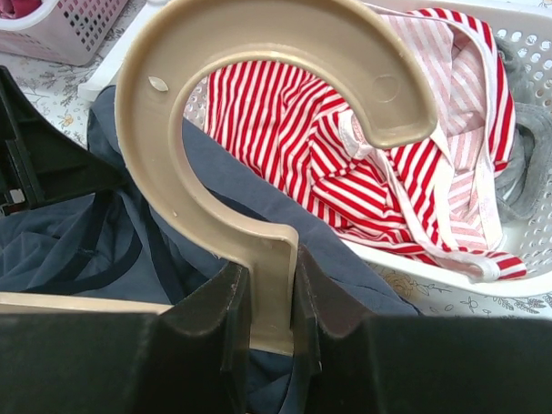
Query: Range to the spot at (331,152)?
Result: 287 mm.
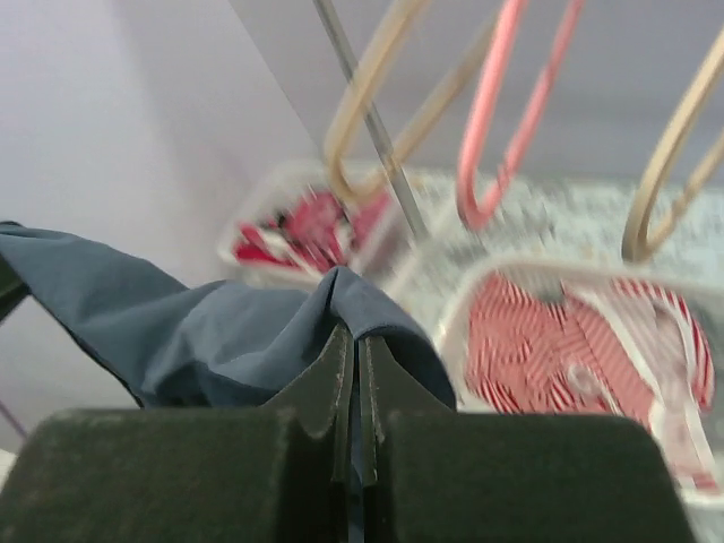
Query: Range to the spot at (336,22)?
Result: 501 mm.
